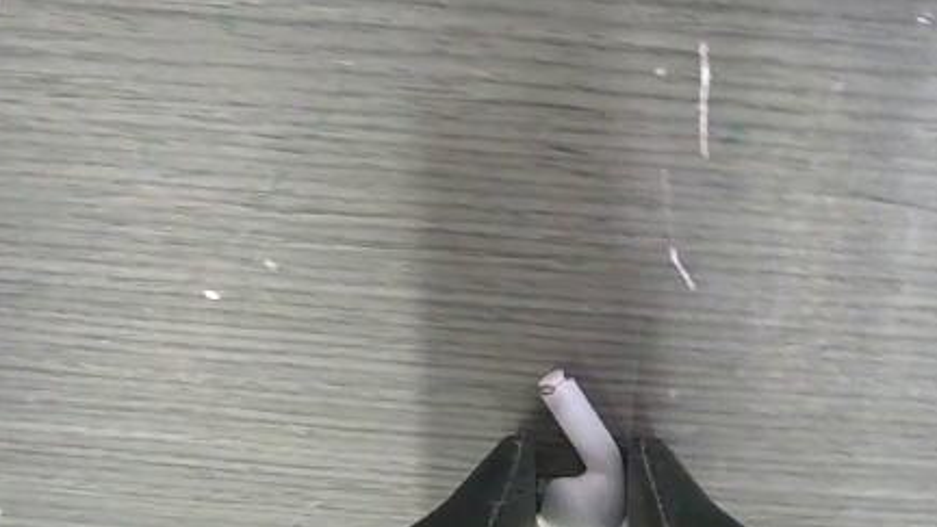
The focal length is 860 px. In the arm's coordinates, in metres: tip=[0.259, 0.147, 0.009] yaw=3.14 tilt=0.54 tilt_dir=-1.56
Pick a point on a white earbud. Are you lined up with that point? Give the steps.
White earbud: at (584, 506)
Where the gripper would land: (581, 454)
Gap right in the picture ≈ 0.001 m
Gap up in the picture ≈ -0.009 m
Picture right, in the arm's axes = (cos(yaw), sin(yaw)) = (cos(3.14), sin(3.14)) = (-1.000, 0.002)
Picture up, in the arm's axes = (-sin(yaw), cos(yaw)) = (-0.002, -1.000)
Move = gap right × picture right + gap up × picture up = 0.001 × (-1.000, 0.002) + (-0.009) × (-0.002, -1.000) = (-0.001, 0.009) m
Goal = tip + move = (0.259, 0.147) + (-0.001, 0.009) = (0.258, 0.156) m
Distance to move = √((-0.001)² + 0.009²) = 0.009 m
Lined up (within 0.02 m)? 0.009 < 0.02, so yes
